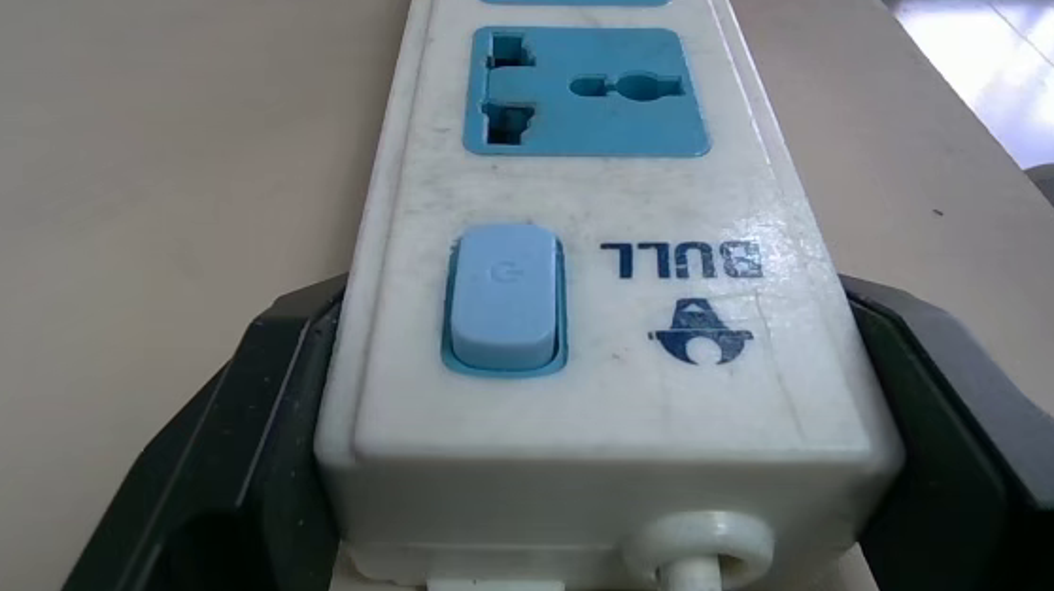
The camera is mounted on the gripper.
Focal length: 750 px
How wide do my fingers need to spread to hold the blue switch?
About 0.5 inches.
The blue switch — depth?
It's about 3.1 inches away.
